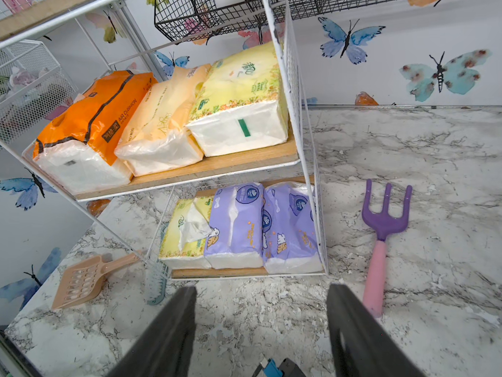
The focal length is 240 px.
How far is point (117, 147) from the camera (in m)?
0.27
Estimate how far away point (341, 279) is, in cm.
38.6
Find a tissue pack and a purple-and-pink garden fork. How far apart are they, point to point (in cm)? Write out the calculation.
Tissue pack: pixel (233, 249), depth ≈ 39.5 cm
Purple-and-pink garden fork: pixel (388, 225), depth ≈ 40.8 cm
Gap across the image ≈ 26.0 cm
Depth gap = 40.8 − 39.5 = 1.3 cm
Straight-line distance = √(gap across the image² + depth gap²) = √(26.0² + 1.3²) = 26.0 cm
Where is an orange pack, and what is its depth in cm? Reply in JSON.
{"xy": [94, 120], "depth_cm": 26.3}
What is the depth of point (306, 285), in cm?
39.6
